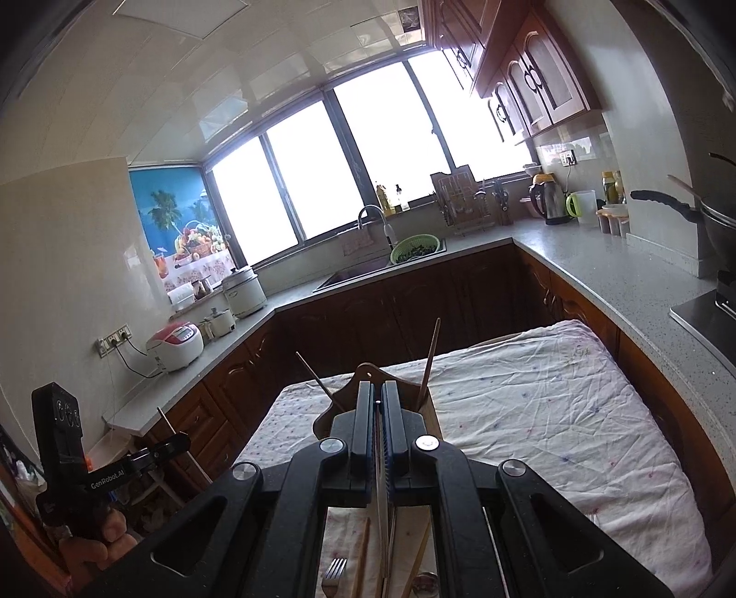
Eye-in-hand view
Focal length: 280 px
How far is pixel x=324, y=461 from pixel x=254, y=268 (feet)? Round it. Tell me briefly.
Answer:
~8ft
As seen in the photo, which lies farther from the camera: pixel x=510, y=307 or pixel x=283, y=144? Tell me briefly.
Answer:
pixel x=283, y=144
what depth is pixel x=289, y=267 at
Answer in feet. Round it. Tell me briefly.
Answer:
Close to 7ft.
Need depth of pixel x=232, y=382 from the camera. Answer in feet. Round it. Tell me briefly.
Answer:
Roughly 4ft.
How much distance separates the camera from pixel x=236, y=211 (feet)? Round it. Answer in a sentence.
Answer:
It's roughly 7ft from the lens.
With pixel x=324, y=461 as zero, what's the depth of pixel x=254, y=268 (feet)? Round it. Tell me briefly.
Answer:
Just about 7ft.
